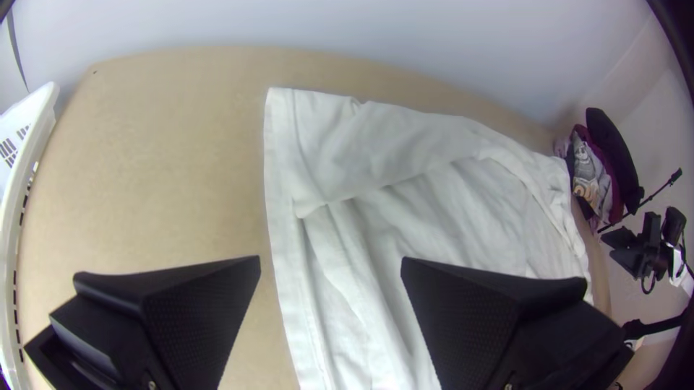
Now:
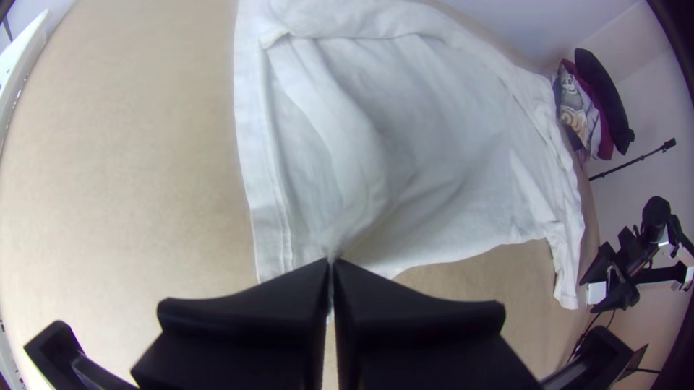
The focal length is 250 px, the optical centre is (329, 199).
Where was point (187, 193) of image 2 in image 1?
[244, 379]
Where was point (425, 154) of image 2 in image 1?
hidden
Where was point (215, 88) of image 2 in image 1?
hidden
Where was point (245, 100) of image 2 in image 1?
[288, 287]
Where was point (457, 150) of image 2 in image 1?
hidden
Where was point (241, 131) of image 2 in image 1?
[288, 323]
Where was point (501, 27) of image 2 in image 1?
[513, 96]
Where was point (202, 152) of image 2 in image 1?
[253, 343]
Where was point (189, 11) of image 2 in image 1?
[209, 143]
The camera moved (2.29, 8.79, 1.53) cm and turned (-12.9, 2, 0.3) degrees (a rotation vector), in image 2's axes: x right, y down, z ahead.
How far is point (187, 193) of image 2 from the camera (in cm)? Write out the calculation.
In image 1: (244, 379)
Lens distortion: too large to triangulate
Depth: about 12.6 cm
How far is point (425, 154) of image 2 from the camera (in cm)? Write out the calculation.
In image 1: hidden, so can't triangulate
Depth: about 18.0 cm
